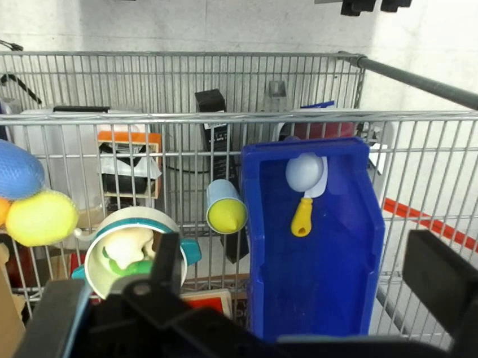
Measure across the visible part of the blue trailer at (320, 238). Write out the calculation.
Actual size: about 14.9 cm
Opposite edges: (250, 242), (383, 235)
Size in the image = sqrt((383 - 250)^2 + (242 - 235)^2) = 133 px
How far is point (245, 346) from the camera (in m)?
0.085
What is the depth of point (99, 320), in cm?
11.1
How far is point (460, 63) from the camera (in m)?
1.220
